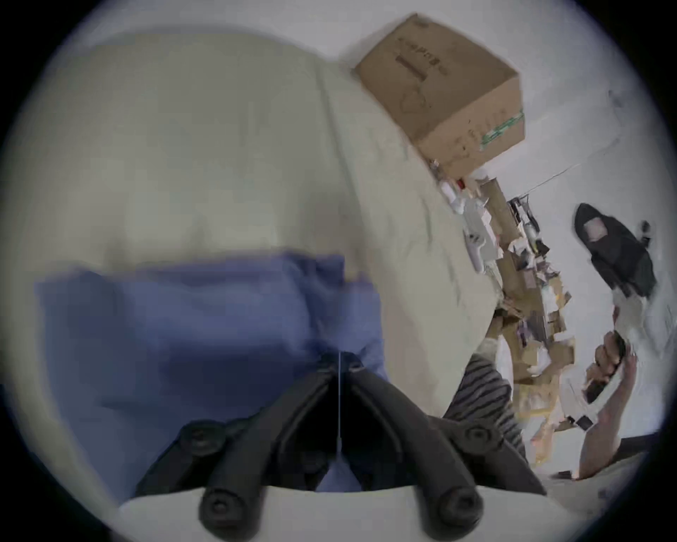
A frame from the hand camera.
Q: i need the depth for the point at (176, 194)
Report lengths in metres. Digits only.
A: 0.107
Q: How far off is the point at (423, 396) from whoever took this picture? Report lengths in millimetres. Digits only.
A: 196
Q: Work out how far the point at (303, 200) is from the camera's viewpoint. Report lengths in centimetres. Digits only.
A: 17.8
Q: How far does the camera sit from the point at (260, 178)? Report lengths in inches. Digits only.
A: 6.1
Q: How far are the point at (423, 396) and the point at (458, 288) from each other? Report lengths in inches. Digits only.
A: 9.4
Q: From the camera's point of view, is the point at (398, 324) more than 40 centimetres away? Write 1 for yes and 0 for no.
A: 0
